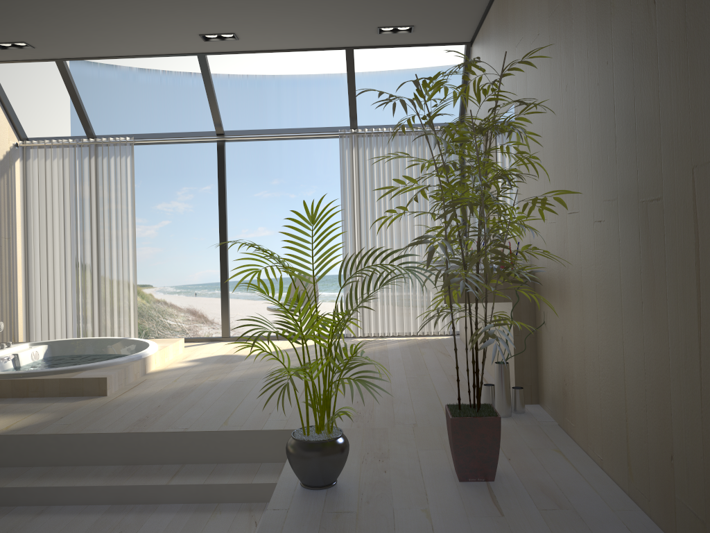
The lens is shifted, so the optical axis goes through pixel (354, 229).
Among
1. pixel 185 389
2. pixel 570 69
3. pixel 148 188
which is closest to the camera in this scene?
pixel 570 69

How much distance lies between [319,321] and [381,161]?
13.1 feet

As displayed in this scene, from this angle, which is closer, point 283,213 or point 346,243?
point 346,243

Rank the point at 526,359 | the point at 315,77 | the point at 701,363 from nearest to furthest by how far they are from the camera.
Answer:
1. the point at 701,363
2. the point at 526,359
3. the point at 315,77

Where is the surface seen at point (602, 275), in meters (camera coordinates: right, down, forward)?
(1.01, 0.19, 2.50)

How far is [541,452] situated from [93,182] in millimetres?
5160

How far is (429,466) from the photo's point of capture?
8.71ft

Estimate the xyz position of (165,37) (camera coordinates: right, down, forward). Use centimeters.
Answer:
(-161, -163, 520)

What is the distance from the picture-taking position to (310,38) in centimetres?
534

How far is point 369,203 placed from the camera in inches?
242

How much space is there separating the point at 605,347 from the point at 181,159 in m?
14.7

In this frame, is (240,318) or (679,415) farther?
(240,318)

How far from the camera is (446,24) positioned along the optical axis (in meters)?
5.09

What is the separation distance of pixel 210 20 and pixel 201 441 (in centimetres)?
321

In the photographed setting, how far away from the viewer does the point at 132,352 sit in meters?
5.52

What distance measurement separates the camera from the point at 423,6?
15.4 ft

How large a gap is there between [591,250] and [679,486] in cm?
101

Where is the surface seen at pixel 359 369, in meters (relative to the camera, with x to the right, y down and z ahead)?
(0.03, 1.07, 4.70)

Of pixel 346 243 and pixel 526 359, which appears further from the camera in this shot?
pixel 346 243

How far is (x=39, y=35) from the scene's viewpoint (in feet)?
16.6

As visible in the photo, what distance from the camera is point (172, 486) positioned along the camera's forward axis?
9.78 feet

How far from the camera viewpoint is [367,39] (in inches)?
213

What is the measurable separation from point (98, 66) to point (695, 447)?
15805mm
